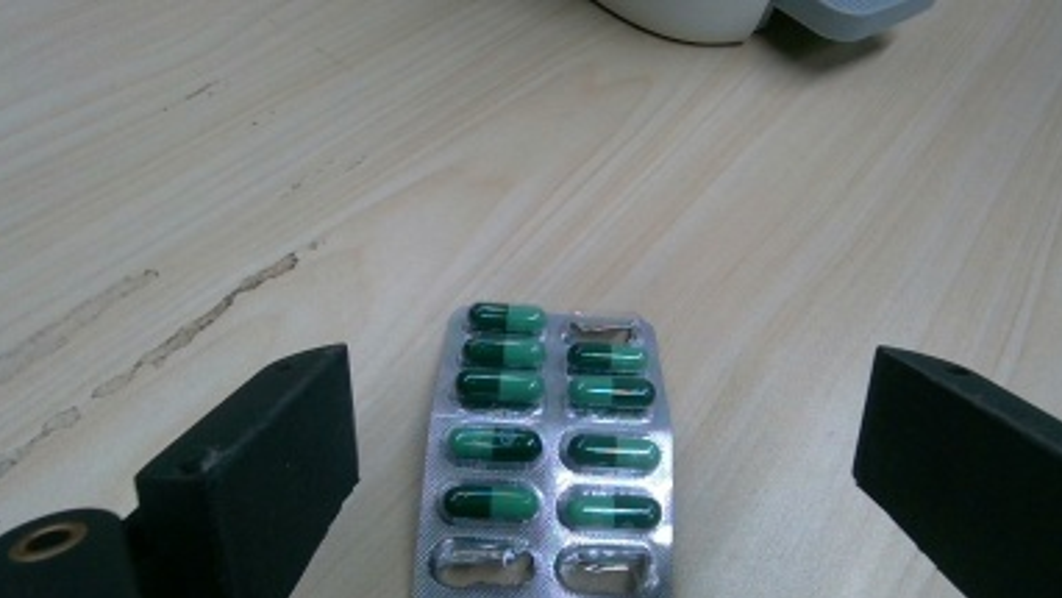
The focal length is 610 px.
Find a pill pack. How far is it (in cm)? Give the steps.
Pixel: (543, 554)
Edge pixels: (426, 462), (671, 470)
Span in the image = √((671 − 426)² + (470 − 462)²) = 245 px
Physical span ≈ 5.7 cm
Depth = focal length × physical span ÷ span in the image = 610 × 5.7 ÷ 245 = 14.2 cm
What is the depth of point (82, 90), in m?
0.202
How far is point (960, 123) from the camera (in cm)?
24.0
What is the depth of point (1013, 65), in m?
0.266
